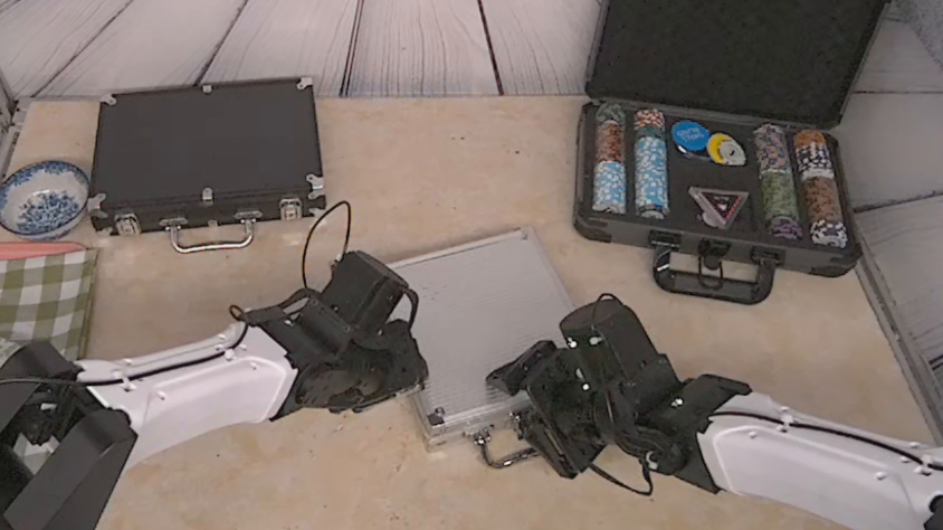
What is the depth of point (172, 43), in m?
1.198
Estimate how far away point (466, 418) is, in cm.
86.9
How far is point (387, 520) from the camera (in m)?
0.853
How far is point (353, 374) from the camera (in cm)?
74.8
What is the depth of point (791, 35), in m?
1.078
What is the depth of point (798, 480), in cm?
55.4
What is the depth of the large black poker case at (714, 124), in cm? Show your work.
True span ≈ 34.2 cm
Edge pixels: (582, 105), (846, 142)
Span in the image = sqrt((846 - 582)^2 + (142 - 105)^2) = 267 px
Focal length ≈ 840 px
Distance from the camera = focal length * true span / span in the image = 840 * 34.2 / 267 = 107.6 cm
